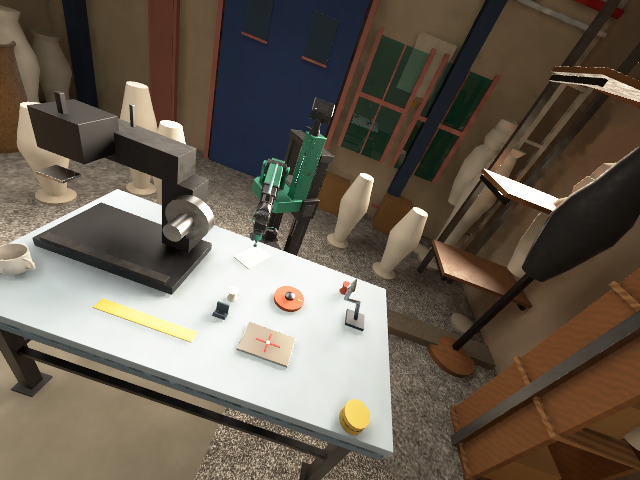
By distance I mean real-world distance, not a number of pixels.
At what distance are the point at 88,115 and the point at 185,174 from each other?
371 mm

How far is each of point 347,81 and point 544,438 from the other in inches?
137.01

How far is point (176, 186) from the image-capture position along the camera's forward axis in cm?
120.0

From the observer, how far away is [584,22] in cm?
280.1

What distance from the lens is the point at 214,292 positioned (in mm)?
1317

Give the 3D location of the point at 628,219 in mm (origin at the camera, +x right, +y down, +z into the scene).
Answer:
(1692, -112, 1535)

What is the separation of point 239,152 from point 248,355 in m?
3.362

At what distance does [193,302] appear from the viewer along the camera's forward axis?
1240 mm

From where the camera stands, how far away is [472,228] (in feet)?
12.581

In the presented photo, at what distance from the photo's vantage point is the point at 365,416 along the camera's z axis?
3.375 ft

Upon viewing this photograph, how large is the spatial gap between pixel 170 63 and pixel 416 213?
3.469 metres

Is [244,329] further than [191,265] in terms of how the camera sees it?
No

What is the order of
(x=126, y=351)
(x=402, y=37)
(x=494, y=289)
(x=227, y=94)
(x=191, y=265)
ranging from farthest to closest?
1. (x=227, y=94)
2. (x=402, y=37)
3. (x=494, y=289)
4. (x=191, y=265)
5. (x=126, y=351)

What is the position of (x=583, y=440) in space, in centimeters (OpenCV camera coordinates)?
(128.9, 98.0, 136.8)

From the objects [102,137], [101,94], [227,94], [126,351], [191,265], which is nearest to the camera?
[126,351]

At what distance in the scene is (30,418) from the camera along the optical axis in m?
1.352

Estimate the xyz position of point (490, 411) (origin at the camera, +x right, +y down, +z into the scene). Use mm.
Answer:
(1043, 1049, 1712)

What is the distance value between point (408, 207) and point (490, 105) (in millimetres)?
1486

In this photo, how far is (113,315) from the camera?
108.3 centimetres

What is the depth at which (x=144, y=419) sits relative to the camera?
1.488 meters

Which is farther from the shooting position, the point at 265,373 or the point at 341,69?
the point at 341,69

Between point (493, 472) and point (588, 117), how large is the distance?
2811mm

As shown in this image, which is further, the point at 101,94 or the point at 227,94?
the point at 101,94
